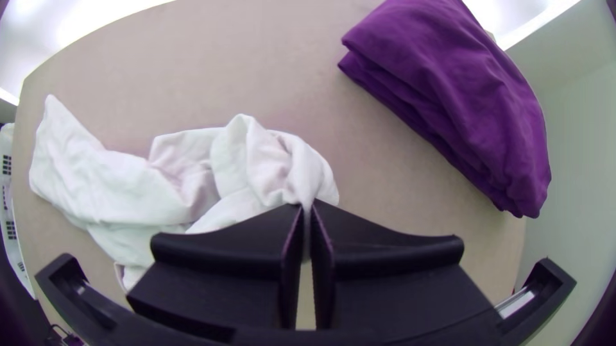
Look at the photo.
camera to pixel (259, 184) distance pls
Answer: It's 4.4 inches away.
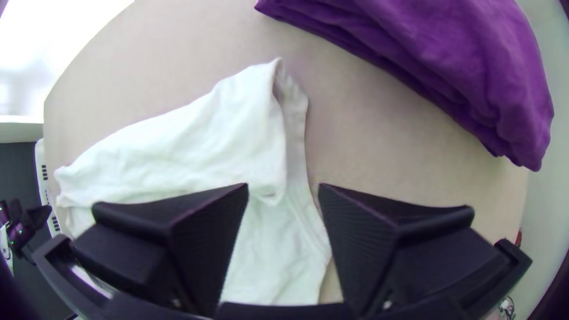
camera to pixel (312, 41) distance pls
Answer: It's 6.9 inches away.
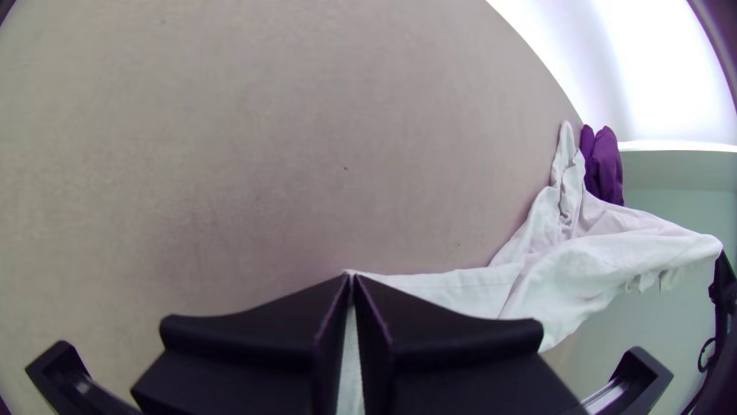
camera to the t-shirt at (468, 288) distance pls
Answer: It's 6.5 inches away.
